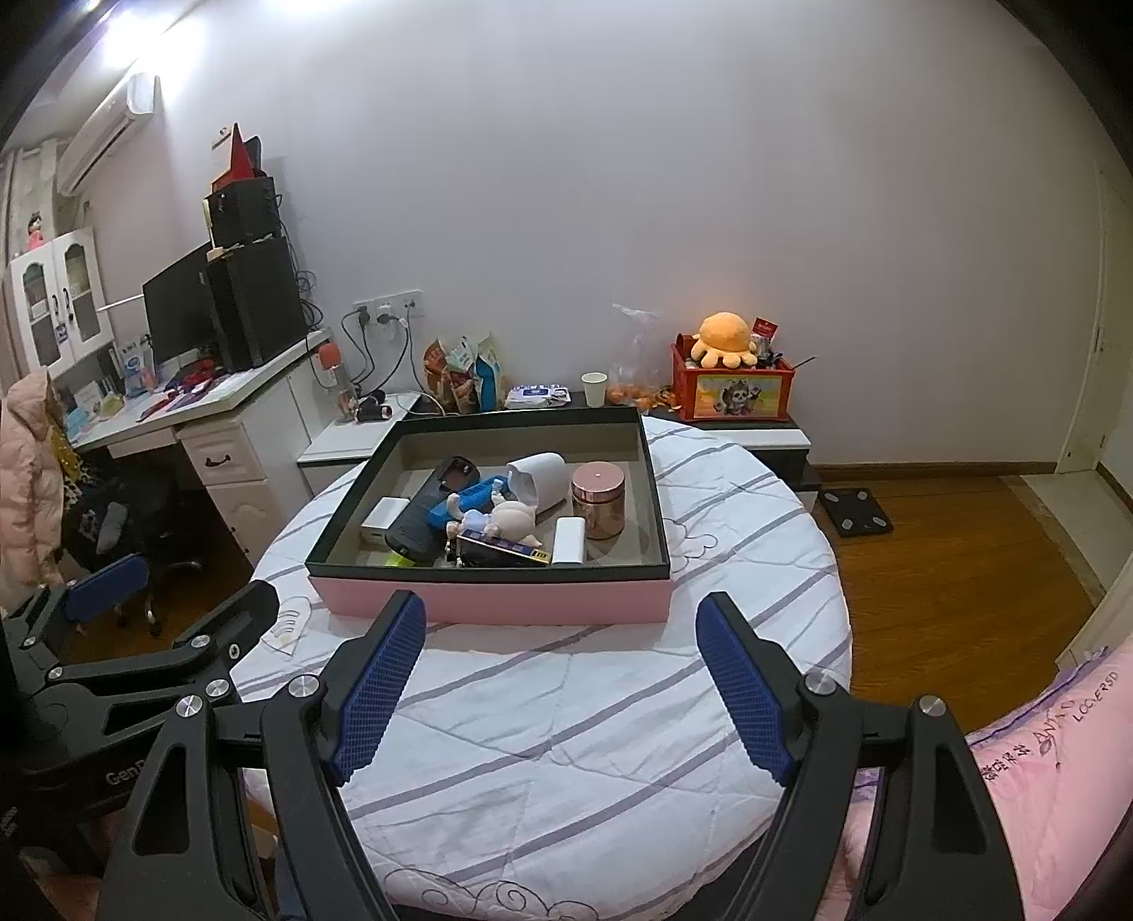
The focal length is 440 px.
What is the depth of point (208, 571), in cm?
141.5
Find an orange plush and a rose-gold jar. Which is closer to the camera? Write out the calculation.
Orange plush: at (726, 334), depth ≈ 107.2 cm
Rose-gold jar: at (600, 481), depth ≈ 36.5 cm
Comparison: 36.5 < 107.2
Answer: rose-gold jar
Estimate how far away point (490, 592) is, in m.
0.300
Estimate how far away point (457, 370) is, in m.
1.248
